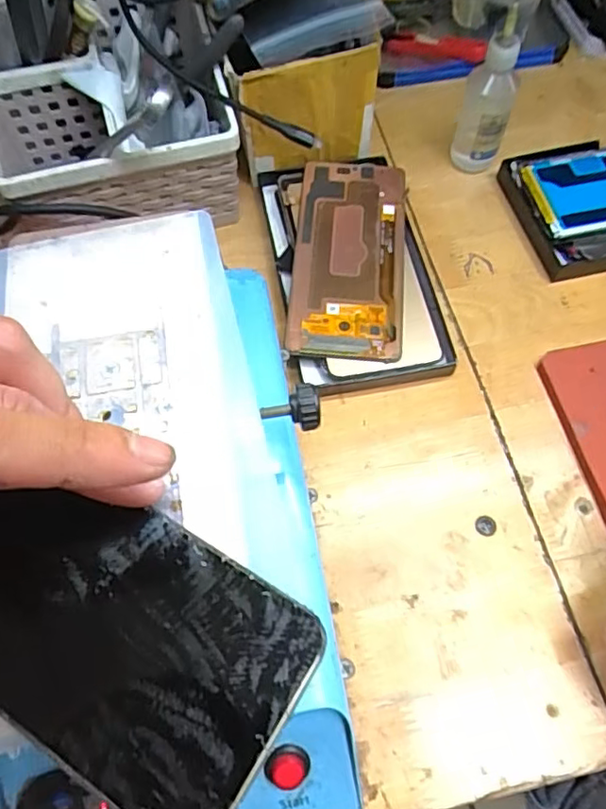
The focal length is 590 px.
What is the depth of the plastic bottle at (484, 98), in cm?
40.2
